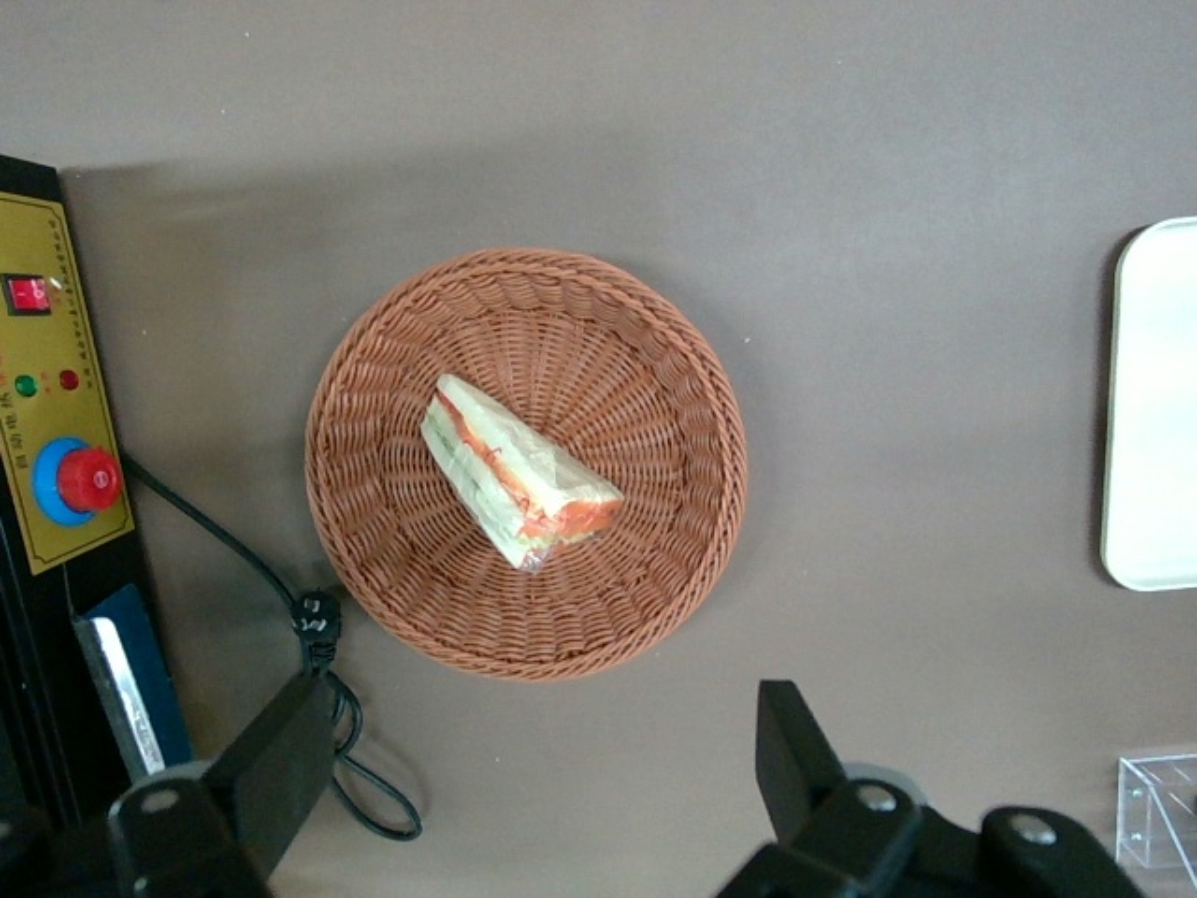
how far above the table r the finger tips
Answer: 37.0 cm
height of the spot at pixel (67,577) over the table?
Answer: 9.0 cm
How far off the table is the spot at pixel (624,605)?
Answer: 3.0 cm
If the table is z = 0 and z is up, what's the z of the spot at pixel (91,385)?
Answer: 2.8 cm
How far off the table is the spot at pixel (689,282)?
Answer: 0.0 cm
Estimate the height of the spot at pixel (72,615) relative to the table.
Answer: 9.6 cm
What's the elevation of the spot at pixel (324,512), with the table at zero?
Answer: 5.5 cm
